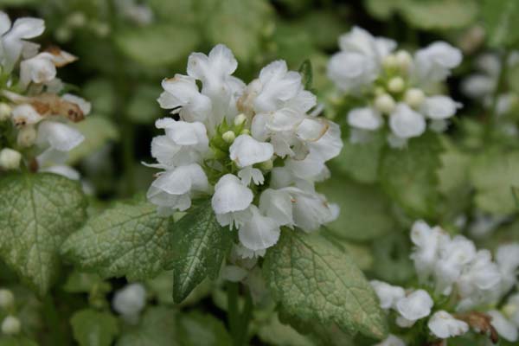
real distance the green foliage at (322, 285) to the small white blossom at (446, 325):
3.5 cm.
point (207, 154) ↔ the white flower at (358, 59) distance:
9.4 cm.
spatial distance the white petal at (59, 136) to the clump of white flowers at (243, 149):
6.1 cm.
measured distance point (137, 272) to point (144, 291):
7.1 cm.
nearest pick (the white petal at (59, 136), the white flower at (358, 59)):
The white petal.
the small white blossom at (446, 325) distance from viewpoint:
28.2 cm.
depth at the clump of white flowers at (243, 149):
25.6 cm.
